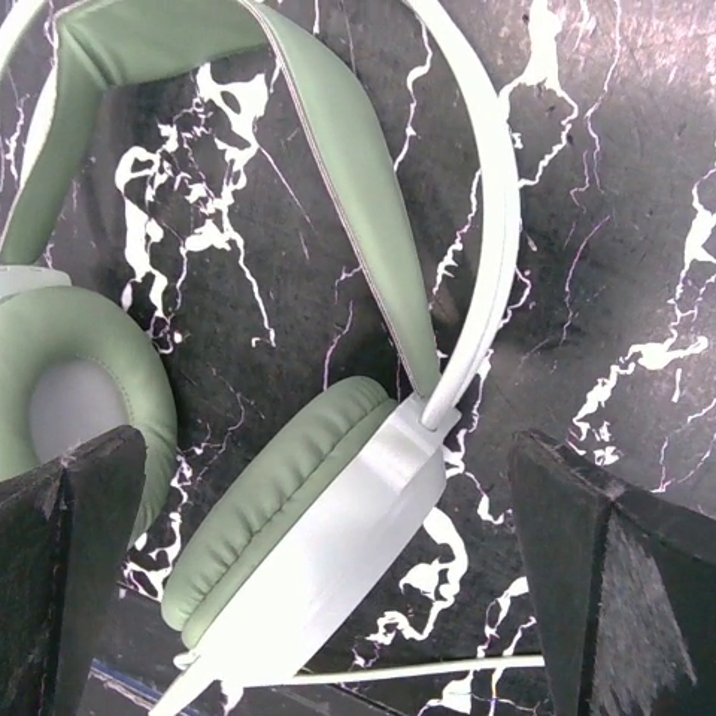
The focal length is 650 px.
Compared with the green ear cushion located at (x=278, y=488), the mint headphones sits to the left in the photo.
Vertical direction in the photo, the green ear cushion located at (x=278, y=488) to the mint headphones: up.
